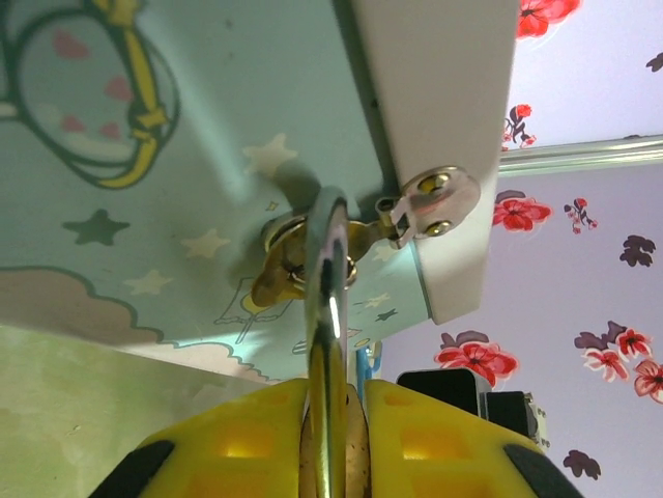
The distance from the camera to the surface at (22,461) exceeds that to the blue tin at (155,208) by 3.6 centimeters.
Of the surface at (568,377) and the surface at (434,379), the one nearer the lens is the surface at (434,379).
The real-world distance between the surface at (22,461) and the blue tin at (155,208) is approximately 8.9 centimeters.
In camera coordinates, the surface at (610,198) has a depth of 69.2 centimeters.
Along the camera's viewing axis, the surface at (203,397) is 18.3 centimeters out.
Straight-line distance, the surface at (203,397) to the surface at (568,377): 58.3 centimeters.
